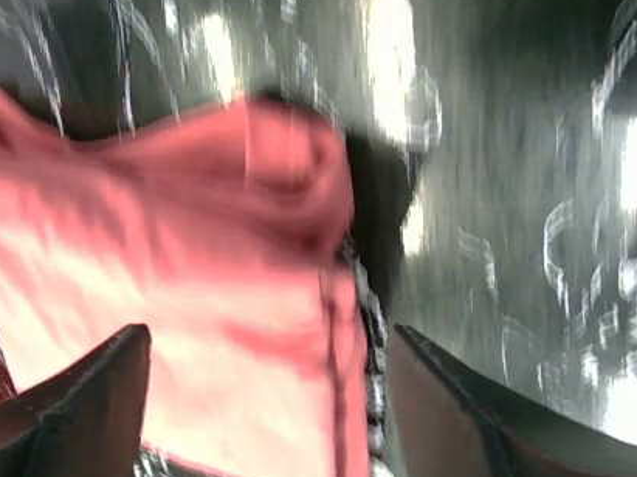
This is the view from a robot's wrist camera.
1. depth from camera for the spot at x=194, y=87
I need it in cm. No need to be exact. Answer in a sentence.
Seen from the camera, the spot at x=194, y=87 lies at a depth of 25 cm.
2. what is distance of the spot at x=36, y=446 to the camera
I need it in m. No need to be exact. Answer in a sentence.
Along the camera's viewing axis, the spot at x=36, y=446 is 0.08 m out.
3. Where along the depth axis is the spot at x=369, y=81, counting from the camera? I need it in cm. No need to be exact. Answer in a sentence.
The spot at x=369, y=81 sits 21 cm from the camera.
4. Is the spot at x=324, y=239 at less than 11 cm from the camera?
No.
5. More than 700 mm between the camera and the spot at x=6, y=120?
No.
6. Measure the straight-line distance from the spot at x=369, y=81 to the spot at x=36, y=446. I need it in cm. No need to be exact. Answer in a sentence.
The direct distance between the spot at x=369, y=81 and the spot at x=36, y=446 works out to 17 cm.
